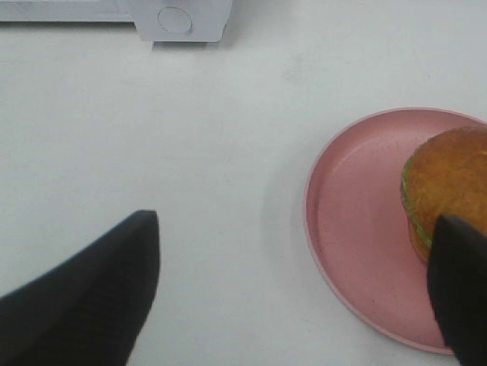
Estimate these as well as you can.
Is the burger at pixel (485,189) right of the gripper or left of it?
right
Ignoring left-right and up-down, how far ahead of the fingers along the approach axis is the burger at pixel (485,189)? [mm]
roughly 145 millimetres
